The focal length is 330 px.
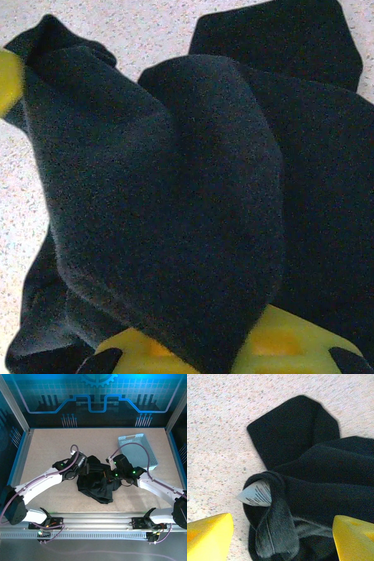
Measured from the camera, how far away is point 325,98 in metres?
0.20

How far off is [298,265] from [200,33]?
0.704 ft

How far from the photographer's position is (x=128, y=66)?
323 millimetres

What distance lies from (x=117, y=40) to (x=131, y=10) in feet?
0.12

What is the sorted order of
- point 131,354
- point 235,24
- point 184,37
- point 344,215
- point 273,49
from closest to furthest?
point 131,354, point 344,215, point 273,49, point 235,24, point 184,37

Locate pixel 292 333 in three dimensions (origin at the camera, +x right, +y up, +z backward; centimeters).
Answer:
(2.3, -3.2, -6.8)

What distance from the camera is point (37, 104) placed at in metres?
0.12

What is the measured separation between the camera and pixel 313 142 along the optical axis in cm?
18.4

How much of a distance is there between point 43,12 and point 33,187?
0.22 metres

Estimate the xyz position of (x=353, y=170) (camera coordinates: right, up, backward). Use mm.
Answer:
(94, 9, -176)

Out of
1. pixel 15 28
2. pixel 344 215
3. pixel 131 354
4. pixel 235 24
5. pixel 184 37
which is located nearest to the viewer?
pixel 131 354

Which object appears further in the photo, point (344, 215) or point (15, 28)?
point (15, 28)

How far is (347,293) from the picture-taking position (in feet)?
0.51

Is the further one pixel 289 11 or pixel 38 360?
pixel 289 11

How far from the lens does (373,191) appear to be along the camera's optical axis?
0.562 ft

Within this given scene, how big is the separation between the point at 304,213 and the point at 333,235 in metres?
0.02

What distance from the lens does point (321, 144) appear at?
0.18 meters

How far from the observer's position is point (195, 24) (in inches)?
11.92

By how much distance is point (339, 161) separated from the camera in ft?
0.58

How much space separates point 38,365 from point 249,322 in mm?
150

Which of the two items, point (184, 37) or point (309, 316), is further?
point (184, 37)

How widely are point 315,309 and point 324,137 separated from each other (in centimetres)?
9.6

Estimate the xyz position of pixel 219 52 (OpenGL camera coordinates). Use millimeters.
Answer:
(27, 110, -266)
